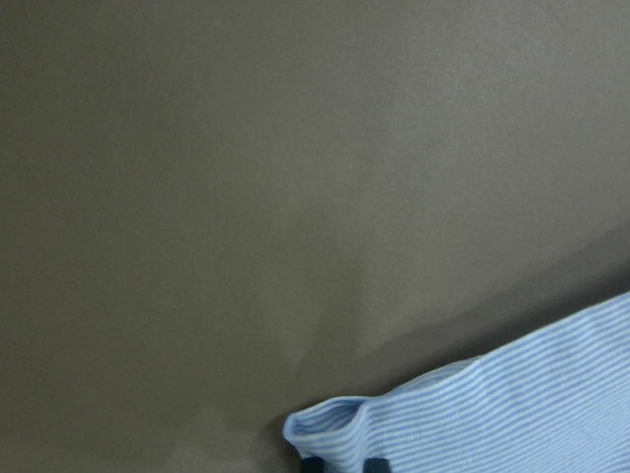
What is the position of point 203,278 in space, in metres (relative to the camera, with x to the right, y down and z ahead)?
(-0.034, 0.013, 0.139)

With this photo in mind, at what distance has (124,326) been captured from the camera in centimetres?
13.2

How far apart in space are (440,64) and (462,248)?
6.5cm

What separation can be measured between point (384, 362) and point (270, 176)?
7.6cm

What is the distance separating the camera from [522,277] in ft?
0.586

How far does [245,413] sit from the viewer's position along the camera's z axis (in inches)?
5.79

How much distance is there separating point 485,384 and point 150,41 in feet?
0.531

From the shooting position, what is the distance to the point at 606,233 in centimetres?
19.1

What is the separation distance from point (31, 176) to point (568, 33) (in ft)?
0.620

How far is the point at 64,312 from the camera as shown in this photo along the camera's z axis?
0.127 metres

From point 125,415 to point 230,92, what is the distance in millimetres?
101

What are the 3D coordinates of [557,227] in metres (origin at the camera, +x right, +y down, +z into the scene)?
(0.096, -0.004, 0.182)

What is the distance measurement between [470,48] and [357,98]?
0.047 metres

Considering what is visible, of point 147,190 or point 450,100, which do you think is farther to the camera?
point 450,100

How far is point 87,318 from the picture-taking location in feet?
0.423

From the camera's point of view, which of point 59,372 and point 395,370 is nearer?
point 59,372

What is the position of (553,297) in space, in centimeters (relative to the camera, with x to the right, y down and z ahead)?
(9.6, 2.5, 18.6)

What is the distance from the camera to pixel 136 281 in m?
0.133

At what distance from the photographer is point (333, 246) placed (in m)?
0.152

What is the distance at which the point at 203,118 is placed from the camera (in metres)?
0.135

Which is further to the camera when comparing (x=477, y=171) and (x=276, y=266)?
(x=477, y=171)
